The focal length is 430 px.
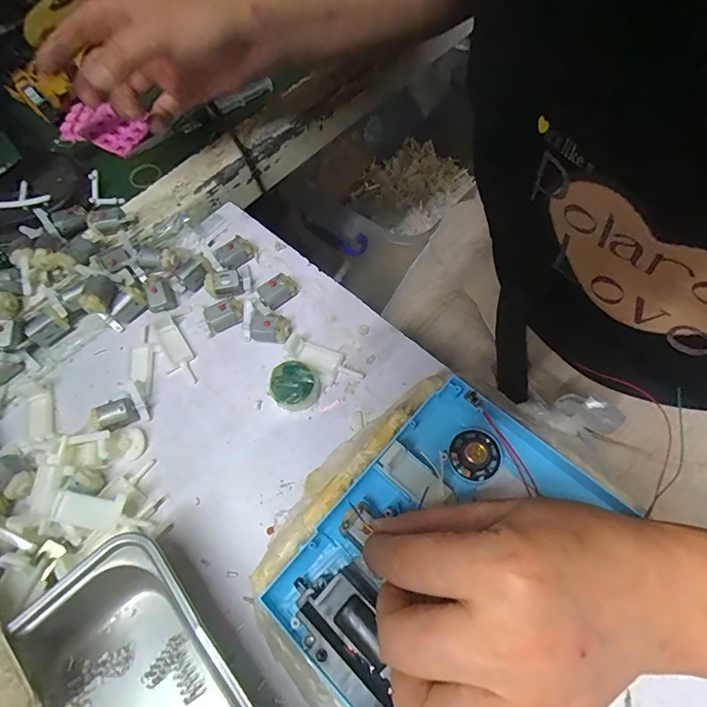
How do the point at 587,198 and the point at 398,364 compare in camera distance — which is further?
the point at 398,364

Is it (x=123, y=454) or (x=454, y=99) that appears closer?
(x=123, y=454)

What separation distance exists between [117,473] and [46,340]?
12.7 centimetres

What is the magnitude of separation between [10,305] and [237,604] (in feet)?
0.897

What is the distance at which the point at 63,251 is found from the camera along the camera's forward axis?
0.334 m

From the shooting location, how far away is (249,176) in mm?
411

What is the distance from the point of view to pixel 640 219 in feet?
0.590

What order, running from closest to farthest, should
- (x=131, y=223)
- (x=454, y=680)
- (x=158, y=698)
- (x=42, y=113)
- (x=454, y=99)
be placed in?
(x=454, y=680) < (x=158, y=698) < (x=131, y=223) < (x=42, y=113) < (x=454, y=99)

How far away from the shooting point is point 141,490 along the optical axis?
0.935 ft

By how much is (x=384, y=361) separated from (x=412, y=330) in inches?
3.46

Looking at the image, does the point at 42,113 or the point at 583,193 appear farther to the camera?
the point at 42,113

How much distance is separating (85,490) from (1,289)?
0.577ft

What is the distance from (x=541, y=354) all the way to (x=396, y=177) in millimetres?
802

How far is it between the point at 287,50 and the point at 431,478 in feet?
1.082

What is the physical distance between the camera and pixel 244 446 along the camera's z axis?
0.296 m

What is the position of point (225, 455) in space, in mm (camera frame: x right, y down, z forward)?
(-88, 70, 294)

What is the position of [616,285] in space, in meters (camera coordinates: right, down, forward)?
(0.139, -0.036, 0.227)

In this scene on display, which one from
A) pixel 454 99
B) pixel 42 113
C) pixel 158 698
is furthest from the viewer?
pixel 454 99

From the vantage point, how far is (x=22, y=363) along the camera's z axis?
0.326 m

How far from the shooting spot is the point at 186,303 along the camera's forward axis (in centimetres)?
34.8

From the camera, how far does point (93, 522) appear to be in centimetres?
25.9

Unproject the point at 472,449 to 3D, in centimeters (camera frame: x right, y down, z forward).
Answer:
(6.8, 5.5, 24.5)

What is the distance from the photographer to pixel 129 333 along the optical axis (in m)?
0.340
